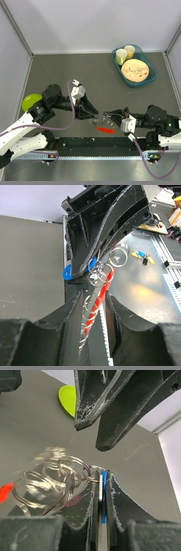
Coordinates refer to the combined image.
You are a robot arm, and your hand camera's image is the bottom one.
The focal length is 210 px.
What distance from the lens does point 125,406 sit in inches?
6.56

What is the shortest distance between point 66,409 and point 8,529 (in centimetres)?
65.6

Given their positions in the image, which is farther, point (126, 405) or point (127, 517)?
point (126, 405)

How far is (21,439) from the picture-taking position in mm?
527

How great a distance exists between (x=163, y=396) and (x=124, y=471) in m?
0.557

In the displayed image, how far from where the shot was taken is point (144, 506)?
691mm

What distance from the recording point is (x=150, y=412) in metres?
0.958

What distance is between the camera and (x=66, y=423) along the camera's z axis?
65.3 cm

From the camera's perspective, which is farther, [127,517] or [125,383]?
[125,383]

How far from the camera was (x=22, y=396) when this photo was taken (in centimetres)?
59.5

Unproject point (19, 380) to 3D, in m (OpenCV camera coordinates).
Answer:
(-0.142, -0.160, 0.431)

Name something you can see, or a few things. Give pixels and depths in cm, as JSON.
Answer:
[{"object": "blue-headed key", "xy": [103, 498], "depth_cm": 10.5}]

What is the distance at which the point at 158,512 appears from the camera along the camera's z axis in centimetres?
72.6

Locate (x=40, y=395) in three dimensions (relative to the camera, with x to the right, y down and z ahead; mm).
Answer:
(-149, -196, 645)

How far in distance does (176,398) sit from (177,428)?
0.149 meters

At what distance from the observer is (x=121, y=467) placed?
0.719m

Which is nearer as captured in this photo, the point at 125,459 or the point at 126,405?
the point at 126,405

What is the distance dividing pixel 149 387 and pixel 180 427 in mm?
879
